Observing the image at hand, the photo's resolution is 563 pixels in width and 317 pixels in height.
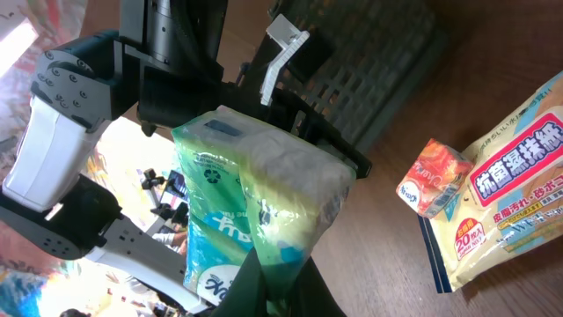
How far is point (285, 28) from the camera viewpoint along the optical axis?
10.11 inches

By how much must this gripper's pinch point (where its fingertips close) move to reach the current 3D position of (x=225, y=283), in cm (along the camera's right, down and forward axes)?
(-2.1, 1.5, 1.7)

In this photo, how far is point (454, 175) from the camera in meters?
0.285

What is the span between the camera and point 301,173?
8.2 centimetres

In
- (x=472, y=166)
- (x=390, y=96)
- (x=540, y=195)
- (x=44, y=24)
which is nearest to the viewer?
(x=540, y=195)

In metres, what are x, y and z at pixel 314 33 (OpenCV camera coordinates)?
(0.030, -0.105, 0.239)

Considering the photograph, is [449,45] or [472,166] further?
[449,45]

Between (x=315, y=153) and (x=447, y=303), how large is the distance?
0.902 feet

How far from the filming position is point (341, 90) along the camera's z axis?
1.629 ft

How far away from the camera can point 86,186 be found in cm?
40.6

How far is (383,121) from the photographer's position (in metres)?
0.535

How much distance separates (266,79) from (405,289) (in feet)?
0.913

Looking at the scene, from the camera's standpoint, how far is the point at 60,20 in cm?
232.9

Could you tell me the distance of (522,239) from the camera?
0.219 metres

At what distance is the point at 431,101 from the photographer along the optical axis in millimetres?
441

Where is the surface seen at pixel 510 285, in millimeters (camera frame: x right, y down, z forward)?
(190, 105, 232)

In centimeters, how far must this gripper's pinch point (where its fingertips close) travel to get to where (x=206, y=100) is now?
18.0

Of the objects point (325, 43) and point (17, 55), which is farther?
point (17, 55)

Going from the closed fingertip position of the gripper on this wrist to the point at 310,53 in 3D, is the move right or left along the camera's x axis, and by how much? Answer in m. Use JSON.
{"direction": "right", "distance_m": 0.026}

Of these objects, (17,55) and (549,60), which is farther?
(17,55)

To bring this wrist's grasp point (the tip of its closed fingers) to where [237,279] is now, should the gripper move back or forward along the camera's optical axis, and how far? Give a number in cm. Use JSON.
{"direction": "back", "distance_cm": 2.5}

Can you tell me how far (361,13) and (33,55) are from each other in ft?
10.207

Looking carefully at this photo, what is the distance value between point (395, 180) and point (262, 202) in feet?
1.308

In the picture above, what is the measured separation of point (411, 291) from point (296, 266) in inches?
11.98

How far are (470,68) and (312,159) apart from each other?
0.421 metres

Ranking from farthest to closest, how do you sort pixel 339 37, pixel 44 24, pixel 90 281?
pixel 90 281 → pixel 44 24 → pixel 339 37

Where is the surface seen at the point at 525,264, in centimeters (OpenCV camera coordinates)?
(20.0, 8.6, 22.9)
